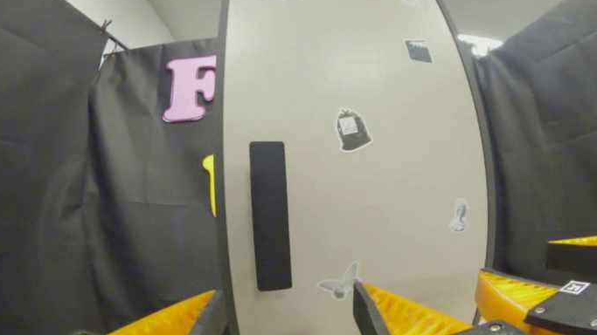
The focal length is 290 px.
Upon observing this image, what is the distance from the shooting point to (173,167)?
3.028 ft

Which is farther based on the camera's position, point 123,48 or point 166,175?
point 123,48

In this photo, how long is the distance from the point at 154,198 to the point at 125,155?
0.723 feet

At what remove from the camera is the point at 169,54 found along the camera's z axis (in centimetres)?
105.0

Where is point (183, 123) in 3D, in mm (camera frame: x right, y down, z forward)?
(-431, -184, 976)

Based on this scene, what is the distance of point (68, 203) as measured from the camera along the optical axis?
72.7 cm

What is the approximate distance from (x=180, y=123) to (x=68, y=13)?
77.1 cm

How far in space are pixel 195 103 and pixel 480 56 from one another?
60.37 inches

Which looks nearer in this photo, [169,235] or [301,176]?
[301,176]

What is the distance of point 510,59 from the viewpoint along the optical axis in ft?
3.76

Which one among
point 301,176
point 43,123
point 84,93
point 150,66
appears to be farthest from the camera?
point 150,66

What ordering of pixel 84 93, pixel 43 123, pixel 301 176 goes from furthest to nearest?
1. pixel 84 93
2. pixel 43 123
3. pixel 301 176

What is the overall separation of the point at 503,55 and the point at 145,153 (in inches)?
75.20

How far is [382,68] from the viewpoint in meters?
0.36

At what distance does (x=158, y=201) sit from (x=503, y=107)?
5.216 feet

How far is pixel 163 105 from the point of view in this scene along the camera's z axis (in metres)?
0.99

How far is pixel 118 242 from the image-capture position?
80.3 cm

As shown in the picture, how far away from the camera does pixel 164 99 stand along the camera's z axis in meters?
0.99

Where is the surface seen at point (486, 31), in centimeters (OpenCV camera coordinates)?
(209.4, -159.1, 218.1)

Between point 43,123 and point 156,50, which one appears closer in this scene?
point 43,123

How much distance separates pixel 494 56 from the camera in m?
1.20

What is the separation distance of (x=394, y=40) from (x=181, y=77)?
92.1 cm

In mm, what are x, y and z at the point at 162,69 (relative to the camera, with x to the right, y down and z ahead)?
(-586, -473, 1029)
